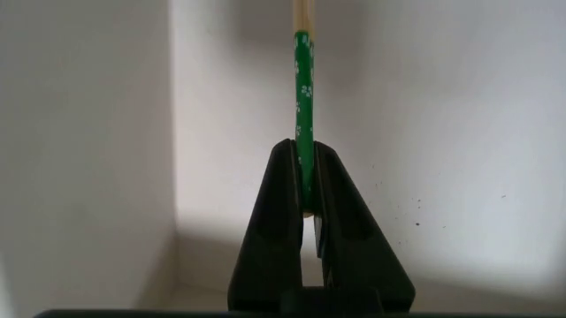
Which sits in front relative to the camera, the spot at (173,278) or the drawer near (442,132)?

The drawer near (442,132) sits closer.

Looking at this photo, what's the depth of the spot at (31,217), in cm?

Approximately 12.1 cm.

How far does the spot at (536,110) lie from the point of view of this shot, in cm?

The depth is 19.3 cm.

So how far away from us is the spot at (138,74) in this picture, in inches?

The spot at (138,74) sits about 6.9 in away.

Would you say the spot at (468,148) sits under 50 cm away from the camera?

Yes

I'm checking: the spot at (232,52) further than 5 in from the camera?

Yes

